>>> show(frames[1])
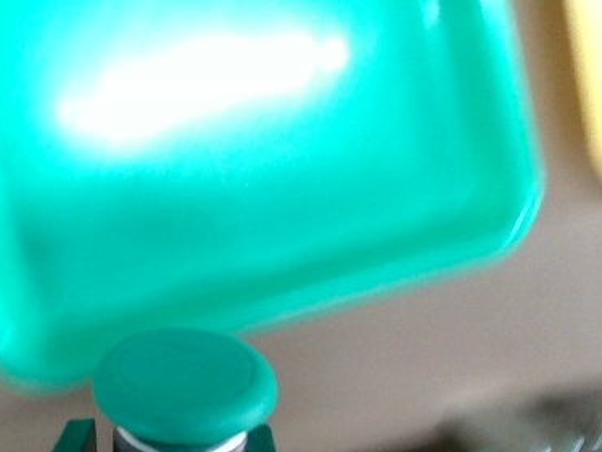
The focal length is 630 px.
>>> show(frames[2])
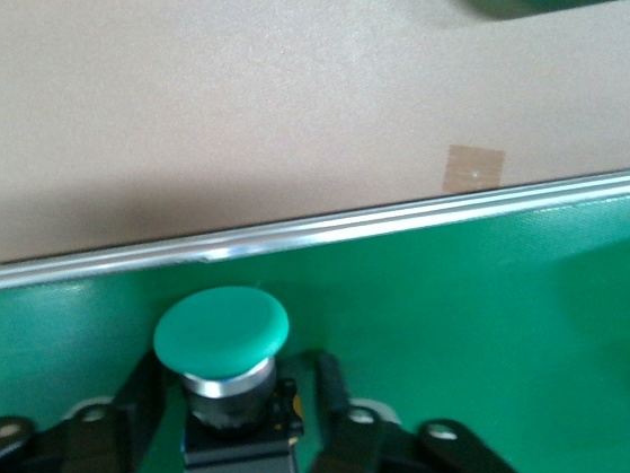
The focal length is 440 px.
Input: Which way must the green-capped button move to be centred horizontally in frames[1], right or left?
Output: right
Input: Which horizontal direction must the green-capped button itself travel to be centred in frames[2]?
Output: right
